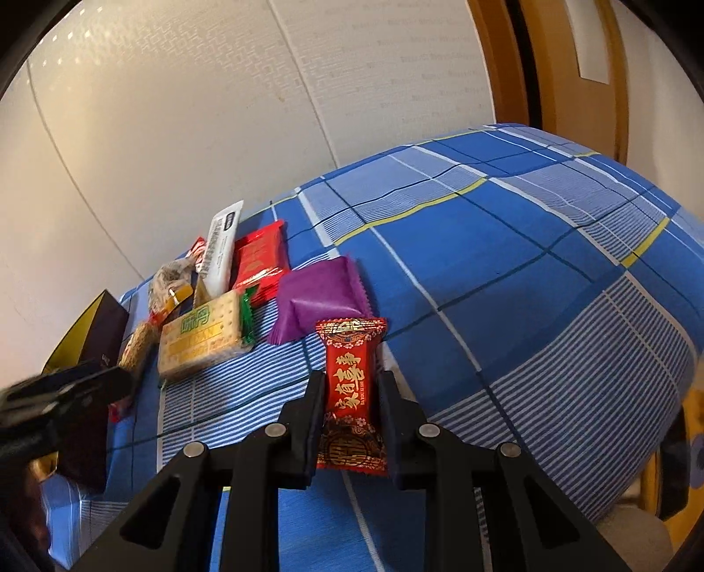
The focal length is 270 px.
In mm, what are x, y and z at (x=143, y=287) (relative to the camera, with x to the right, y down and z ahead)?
(-313, -27, 321)

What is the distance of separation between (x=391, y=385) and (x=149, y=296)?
0.921 feet

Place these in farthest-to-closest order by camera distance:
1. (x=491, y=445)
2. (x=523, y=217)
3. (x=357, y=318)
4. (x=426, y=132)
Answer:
(x=426, y=132) > (x=523, y=217) > (x=357, y=318) > (x=491, y=445)

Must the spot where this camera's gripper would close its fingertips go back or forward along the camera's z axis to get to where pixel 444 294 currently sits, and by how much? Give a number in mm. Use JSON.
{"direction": "forward", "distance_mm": 23}

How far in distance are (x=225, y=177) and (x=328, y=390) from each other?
36.7 centimetres

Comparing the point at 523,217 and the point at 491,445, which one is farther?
the point at 523,217

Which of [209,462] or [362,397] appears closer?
[209,462]

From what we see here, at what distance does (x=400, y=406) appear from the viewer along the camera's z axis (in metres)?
0.090

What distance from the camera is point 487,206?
0.643ft

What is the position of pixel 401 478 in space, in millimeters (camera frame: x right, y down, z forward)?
(14, 48, 63)

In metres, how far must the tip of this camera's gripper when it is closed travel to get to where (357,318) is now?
0.032

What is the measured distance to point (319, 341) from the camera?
0.519 feet

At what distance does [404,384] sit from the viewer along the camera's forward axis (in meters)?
0.124

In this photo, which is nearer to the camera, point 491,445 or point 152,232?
point 491,445

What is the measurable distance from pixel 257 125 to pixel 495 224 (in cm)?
33.9

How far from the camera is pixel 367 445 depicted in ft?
0.324

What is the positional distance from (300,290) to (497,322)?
0.368ft

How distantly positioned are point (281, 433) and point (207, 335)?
4.78 inches

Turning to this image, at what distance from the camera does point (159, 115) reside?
9.27 inches

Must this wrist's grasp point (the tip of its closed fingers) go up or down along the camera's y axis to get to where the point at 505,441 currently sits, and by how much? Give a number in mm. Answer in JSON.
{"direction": "down", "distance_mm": 21}

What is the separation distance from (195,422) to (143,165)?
37.1cm

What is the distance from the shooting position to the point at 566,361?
9.9cm

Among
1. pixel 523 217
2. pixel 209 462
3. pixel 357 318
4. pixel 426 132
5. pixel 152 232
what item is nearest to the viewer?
pixel 209 462

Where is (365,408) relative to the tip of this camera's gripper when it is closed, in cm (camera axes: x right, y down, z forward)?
(0.5, 0.6, -2.3)

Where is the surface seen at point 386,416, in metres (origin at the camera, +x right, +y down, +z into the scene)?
(0.013, 0.038, 0.088)

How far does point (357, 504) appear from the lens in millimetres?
92

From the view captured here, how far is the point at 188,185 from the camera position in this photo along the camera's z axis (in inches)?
12.73
